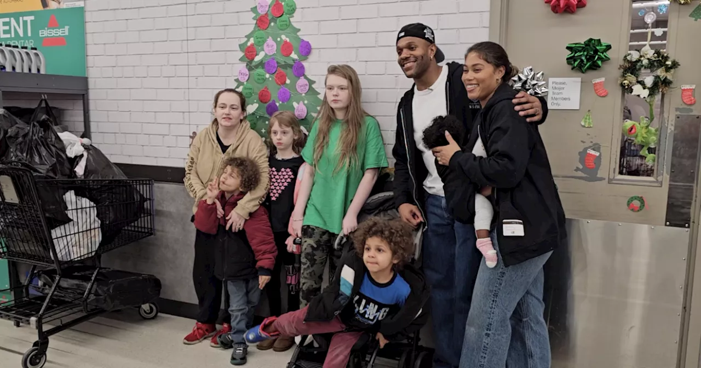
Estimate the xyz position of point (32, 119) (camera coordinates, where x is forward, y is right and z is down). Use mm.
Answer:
(3857, -2253, -460)

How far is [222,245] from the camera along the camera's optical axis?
3281 millimetres

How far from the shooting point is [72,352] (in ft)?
10.9

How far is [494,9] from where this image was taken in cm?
288

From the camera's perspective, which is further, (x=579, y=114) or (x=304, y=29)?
(x=304, y=29)

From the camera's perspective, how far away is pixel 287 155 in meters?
3.34

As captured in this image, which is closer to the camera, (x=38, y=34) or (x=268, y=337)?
(x=268, y=337)

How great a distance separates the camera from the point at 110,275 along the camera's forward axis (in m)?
3.58

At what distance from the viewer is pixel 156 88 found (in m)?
3.95

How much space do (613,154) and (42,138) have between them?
3.28 m

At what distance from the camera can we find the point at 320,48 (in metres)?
3.37

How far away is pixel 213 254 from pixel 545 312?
1.99 meters

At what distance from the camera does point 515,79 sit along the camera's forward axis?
7.76 ft

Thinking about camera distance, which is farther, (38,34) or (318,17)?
(38,34)

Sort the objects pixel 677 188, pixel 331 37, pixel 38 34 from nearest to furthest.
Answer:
pixel 677 188 → pixel 331 37 → pixel 38 34

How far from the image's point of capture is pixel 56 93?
426cm

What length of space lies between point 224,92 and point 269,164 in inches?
21.3

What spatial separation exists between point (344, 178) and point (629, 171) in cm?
148

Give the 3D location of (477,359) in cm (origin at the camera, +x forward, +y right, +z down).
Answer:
(237, 55, 77)

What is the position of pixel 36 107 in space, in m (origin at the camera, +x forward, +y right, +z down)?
(4.00, -2.31, -0.56)

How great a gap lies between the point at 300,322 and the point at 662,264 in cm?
179

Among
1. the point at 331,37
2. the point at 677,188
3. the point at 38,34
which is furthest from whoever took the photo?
the point at 38,34

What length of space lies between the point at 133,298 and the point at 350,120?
1857 millimetres
